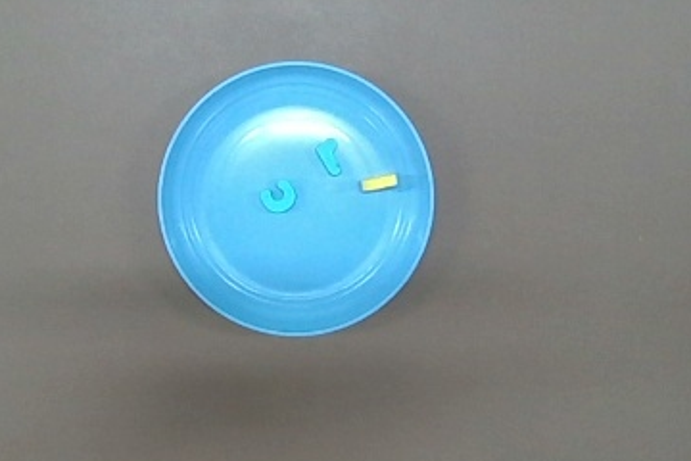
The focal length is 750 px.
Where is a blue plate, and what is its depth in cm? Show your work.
Pixel: (275, 233)
Edge pixels: (296, 62), (296, 335)
Apparent size = 335 - 62 = 273 px
True size ≈ 19.8 cm
Depth = focal length · true size / apparent size = 750 · 19.8 / 273 = 54.4 cm
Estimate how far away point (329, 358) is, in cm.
57.9
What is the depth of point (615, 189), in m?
0.556
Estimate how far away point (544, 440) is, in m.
0.590
